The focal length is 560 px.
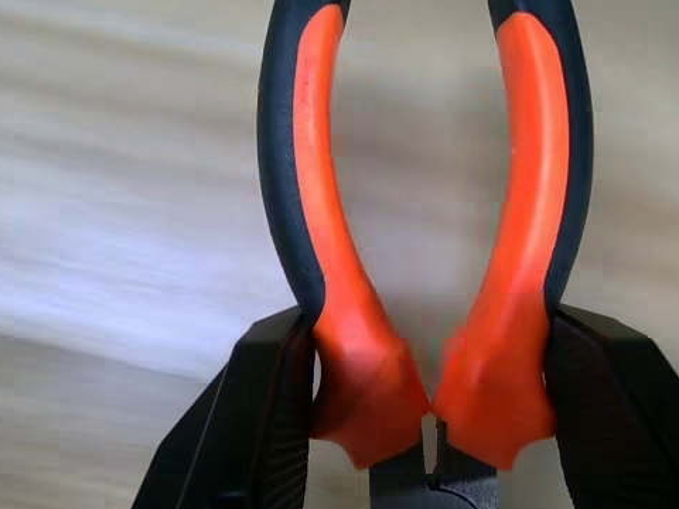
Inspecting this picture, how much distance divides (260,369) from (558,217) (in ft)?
0.156

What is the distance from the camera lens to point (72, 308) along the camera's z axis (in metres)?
0.140

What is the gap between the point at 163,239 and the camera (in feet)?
0.472

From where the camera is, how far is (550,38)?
0.083m

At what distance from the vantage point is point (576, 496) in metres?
0.078

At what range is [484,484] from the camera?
8.4cm

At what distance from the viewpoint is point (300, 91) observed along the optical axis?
8.4 cm

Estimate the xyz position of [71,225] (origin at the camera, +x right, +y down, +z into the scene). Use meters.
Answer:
(-0.068, -0.007, 0.146)

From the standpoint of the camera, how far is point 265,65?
3.36 inches

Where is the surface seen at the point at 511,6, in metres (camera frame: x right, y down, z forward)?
(0.026, -0.038, 0.085)

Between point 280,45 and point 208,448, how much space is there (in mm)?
57

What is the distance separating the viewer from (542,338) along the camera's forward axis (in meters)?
0.082

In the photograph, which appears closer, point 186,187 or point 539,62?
point 539,62

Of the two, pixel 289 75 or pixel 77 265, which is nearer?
pixel 289 75

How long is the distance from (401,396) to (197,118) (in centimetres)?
10.1

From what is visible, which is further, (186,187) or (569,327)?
(186,187)

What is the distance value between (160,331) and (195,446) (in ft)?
0.254

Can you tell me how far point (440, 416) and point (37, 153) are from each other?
0.127 meters

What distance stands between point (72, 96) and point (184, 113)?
31 mm

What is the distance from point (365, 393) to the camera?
0.275ft

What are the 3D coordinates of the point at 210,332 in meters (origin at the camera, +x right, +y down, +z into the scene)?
(-0.031, 0.019, 0.137)
